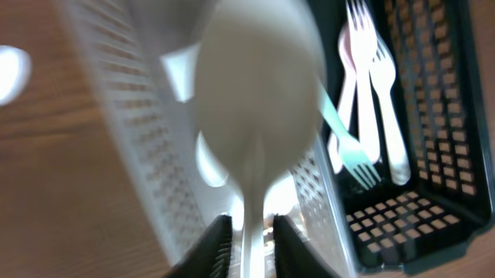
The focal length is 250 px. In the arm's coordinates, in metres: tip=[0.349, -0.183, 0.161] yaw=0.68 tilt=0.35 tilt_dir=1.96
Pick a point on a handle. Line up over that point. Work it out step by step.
Handle: at (394, 140)
Spot straight below the gripper: (231, 152)
Gap right in the picture: about 0.169 m
Gap up in the picture: about 0.014 m
Picture right, in the arm's axes = (cos(yaw), sin(yaw)) = (cos(0.68), sin(0.68)) = (0.778, 0.629)
Picture up, in the arm's axes = (-sin(yaw), cos(yaw)) = (-0.629, 0.778)
Move = gap right * picture right + gap up * picture up = 0.169 * (0.778, 0.629) + 0.014 * (-0.629, 0.778) = (0.123, 0.117) m
Target = tip + move = (0.349, -0.183) + (0.123, 0.117) = (0.472, -0.066) m
Length of the move = sqrt(0.123^2 + 0.117^2) = 0.170 m
Lined up before the move (within 0.02 m)? 0.170 >= 0.02, so no
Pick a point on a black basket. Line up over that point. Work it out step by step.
Black basket: at (416, 221)
Spot straight below the gripper: (231, 152)
Gap right in the picture: about 0.164 m
Gap up in the picture: about -0.054 m
Picture right, in the arm's axes = (cos(yaw), sin(yaw)) = (cos(0.68), sin(0.68)) = (0.778, 0.629)
Picture up, in the arm's axes = (-sin(yaw), cos(yaw)) = (-0.629, 0.778)
Move = gap right * picture right + gap up * picture up = 0.164 * (0.778, 0.629) + (-0.054) * (-0.629, 0.778) = (0.162, 0.061) m
Target = tip + move = (0.349, -0.183) + (0.162, 0.061) = (0.511, -0.122) m
Length of the move = sqrt(0.162^2 + 0.061^2) = 0.173 m
Lined up before the move (within 0.02 m)? 0.173 >= 0.02, so no
